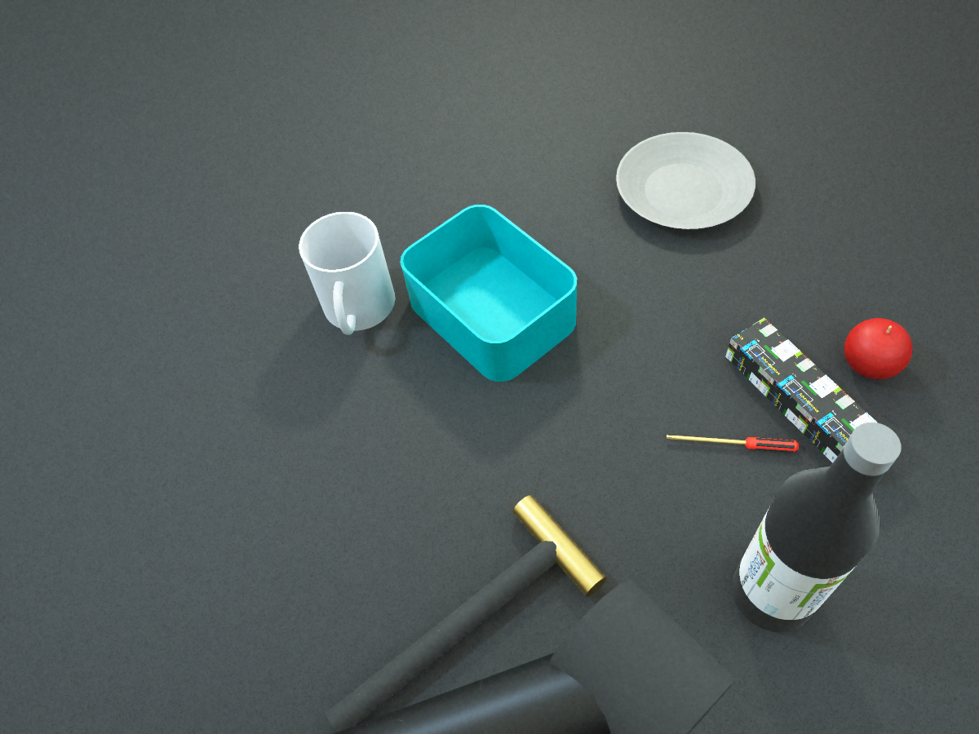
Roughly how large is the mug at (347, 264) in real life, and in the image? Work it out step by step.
Physical size ≈ 14.0 cm
Edges: (327, 214), (372, 326)
Apparent size = √((372 − 327)² + (326 − 214)²) = 121 px
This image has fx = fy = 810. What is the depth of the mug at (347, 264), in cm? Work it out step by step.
Depth = focal length × physical size / apparent size = 810 × 14.0 / 121 = 93.7 cm
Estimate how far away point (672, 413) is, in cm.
87.9
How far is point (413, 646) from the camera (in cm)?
74.1
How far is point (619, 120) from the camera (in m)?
1.142
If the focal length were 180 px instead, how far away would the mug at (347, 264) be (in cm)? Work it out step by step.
Depth = focal length × physical size / apparent size = 180 × 14.0 / 121 = 20.8 cm
